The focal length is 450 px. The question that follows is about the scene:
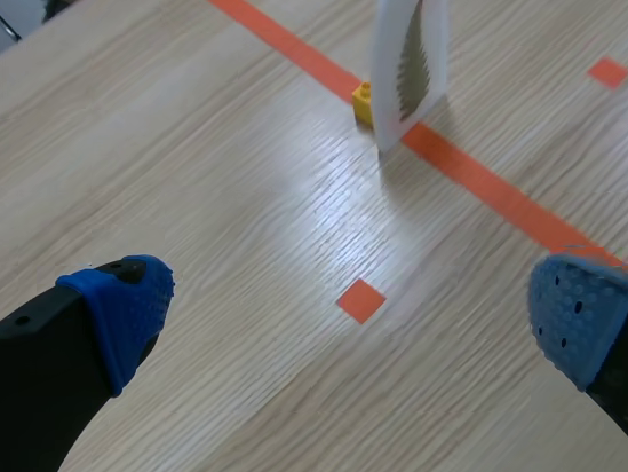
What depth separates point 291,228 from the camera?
0.27 m

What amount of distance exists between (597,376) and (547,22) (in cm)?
28.8

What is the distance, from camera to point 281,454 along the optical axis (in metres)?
0.22

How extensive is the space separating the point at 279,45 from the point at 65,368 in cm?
30.3

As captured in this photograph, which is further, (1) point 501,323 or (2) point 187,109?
(2) point 187,109

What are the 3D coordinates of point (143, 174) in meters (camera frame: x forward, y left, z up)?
(0.305, 0.115, 0.041)

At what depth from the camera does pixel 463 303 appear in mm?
233

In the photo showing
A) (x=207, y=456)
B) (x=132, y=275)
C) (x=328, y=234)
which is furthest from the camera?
(x=328, y=234)

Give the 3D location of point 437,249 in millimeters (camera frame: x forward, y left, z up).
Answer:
(248, -68, -7)

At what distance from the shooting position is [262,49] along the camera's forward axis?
1.096 ft

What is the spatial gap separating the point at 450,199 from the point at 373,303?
0.07 metres

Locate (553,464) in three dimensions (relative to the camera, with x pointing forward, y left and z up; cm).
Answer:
(19.6, -10.7, -10.3)

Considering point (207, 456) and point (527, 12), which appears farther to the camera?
point (527, 12)

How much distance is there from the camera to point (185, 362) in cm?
24.5

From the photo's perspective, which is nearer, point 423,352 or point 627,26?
point 423,352

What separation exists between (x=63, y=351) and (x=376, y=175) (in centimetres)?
22.0

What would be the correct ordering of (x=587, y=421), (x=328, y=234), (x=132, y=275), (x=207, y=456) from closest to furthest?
1. (x=132, y=275)
2. (x=587, y=421)
3. (x=207, y=456)
4. (x=328, y=234)

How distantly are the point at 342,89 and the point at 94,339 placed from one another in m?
0.26

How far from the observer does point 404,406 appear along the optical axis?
0.22 m

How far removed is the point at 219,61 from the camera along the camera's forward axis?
0.34 m

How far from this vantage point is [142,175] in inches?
12.01

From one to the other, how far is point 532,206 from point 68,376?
240 mm

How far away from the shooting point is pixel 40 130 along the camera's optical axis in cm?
34.0
